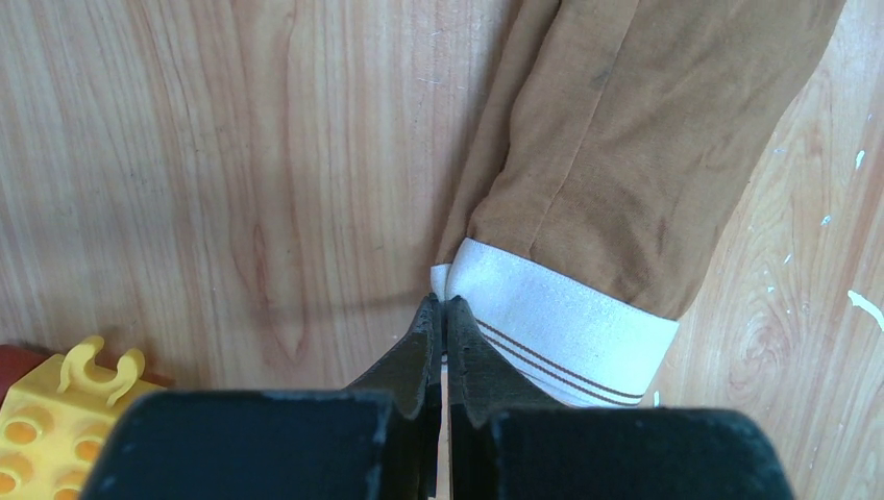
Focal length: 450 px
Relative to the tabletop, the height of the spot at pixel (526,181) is two centimetres.
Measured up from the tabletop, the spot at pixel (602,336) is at three centimetres.
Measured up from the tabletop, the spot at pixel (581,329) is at three centimetres.
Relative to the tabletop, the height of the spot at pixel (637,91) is three centimetres.
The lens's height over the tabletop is fifteen centimetres.
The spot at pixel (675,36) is three centimetres above the tabletop.
